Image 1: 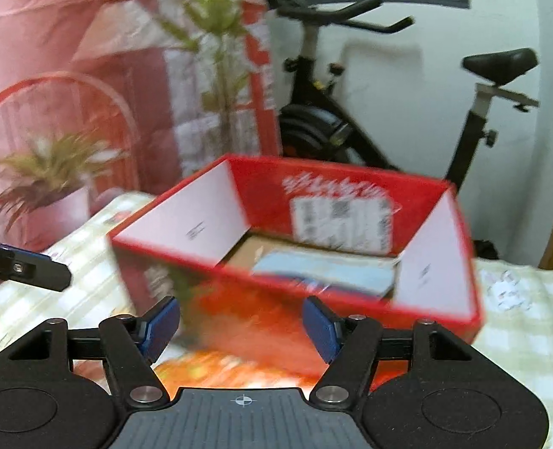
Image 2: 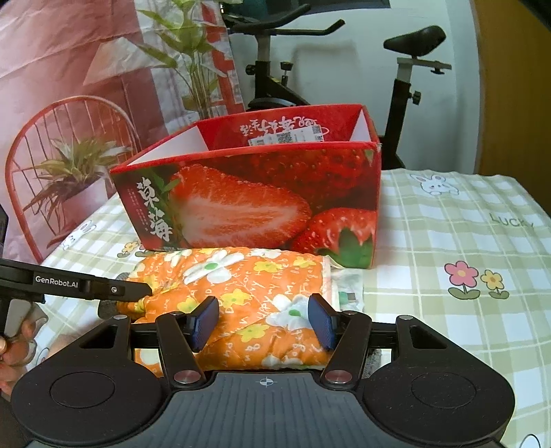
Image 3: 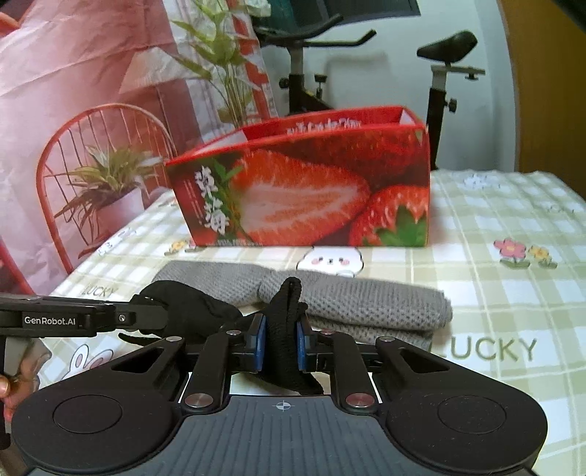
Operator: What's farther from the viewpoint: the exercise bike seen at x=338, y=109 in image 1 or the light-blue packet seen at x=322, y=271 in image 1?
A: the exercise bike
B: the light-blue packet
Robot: A: the exercise bike
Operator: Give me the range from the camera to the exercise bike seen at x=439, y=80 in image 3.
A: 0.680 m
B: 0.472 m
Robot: A: 0.680 m
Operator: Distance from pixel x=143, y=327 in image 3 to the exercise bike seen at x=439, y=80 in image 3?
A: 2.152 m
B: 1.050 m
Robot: B: 1.050 m
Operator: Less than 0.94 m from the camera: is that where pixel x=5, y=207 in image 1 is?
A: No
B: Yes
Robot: B: Yes
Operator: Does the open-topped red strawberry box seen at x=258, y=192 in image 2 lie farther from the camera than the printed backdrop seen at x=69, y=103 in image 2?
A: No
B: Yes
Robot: A: No
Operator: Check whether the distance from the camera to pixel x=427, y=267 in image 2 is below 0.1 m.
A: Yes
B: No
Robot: B: No
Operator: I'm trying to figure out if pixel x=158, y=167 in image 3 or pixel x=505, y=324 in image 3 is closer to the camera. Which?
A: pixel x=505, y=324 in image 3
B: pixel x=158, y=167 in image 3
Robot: A: pixel x=505, y=324 in image 3
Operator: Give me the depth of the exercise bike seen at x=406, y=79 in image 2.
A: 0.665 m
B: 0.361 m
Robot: A: 0.665 m
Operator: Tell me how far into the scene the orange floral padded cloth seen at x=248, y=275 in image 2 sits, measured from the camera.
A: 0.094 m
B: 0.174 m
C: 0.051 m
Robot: B: 0.174 m
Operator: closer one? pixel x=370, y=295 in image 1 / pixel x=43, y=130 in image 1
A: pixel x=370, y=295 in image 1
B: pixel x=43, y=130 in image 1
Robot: A: pixel x=370, y=295 in image 1
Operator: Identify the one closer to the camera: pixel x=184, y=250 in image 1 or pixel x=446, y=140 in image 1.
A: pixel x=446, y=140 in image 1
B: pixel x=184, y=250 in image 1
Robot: B: pixel x=184, y=250 in image 1
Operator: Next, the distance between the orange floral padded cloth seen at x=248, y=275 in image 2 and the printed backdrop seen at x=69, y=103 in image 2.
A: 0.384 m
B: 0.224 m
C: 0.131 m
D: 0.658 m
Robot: D: 0.658 m
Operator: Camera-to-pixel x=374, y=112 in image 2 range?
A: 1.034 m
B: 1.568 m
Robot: A: 1.034 m
